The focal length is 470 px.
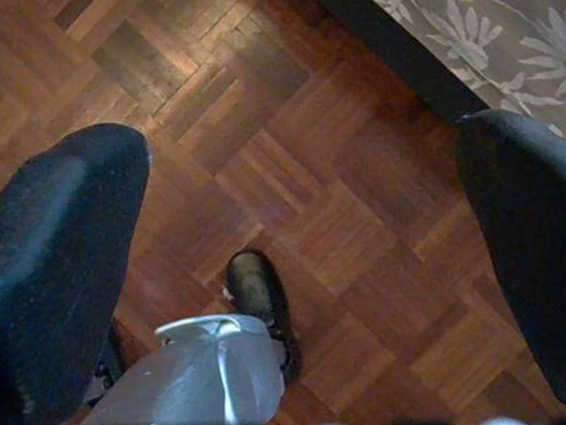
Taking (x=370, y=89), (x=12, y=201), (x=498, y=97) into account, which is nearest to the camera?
(x=12, y=201)

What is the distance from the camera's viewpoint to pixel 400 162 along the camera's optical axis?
65.4 centimetres

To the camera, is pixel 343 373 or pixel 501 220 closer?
pixel 501 220

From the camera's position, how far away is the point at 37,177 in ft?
0.222

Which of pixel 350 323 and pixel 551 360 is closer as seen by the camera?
pixel 551 360

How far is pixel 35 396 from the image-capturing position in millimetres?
63

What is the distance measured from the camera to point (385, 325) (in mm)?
674

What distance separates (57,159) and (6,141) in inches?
28.14

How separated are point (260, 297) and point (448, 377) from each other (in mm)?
301

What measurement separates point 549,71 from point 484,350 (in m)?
0.462

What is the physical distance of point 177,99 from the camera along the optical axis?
0.664 metres

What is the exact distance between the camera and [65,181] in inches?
2.68

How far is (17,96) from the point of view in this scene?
2.204ft

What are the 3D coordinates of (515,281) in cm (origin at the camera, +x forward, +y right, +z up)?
(7.9, 4.1, -1.2)

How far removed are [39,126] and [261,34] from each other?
345 millimetres

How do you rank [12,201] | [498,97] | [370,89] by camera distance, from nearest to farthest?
1. [12,201]
2. [498,97]
3. [370,89]

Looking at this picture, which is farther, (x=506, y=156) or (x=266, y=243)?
(x=266, y=243)

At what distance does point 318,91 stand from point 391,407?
1.544ft

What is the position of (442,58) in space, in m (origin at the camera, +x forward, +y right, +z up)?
(0.414, 0.147, 0.142)

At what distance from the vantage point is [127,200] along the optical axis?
0.088 metres

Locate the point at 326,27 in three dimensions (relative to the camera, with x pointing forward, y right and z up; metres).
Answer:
(0.644, 0.061, 0.263)

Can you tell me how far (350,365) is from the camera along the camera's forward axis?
2.230ft

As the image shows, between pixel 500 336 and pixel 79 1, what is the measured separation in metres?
0.776
